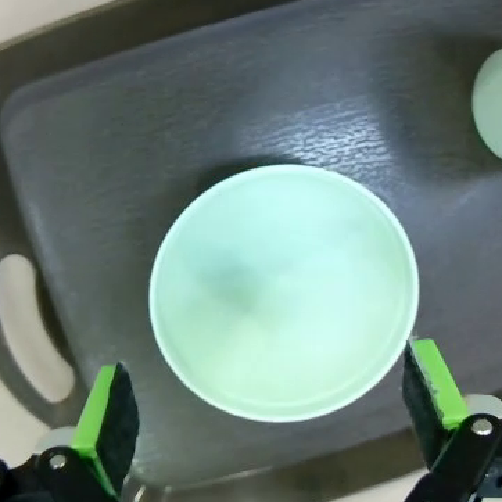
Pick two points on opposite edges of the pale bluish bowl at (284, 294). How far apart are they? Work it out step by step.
True size ≈ 12.3 cm
Opposite edges: (150, 293), (418, 293)
Size in the image = 418 - 150 = 268 px
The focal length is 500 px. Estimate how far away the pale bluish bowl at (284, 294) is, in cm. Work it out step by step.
Distance = focal length × true size / size in the image = 500 × 12.3 / 268 = 22.9 cm
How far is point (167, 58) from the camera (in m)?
0.248
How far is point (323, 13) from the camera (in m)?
0.255
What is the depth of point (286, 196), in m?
0.235
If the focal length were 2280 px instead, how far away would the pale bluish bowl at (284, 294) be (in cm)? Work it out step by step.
Distance = focal length × true size / size in the image = 2280 × 12.3 / 268 = 104.6 cm
